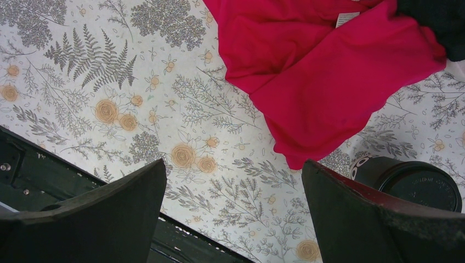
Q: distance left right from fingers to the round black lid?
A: Right: 19.9 centimeters
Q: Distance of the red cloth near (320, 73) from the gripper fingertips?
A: 23.2 centimeters
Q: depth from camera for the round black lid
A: 24.6 centimeters
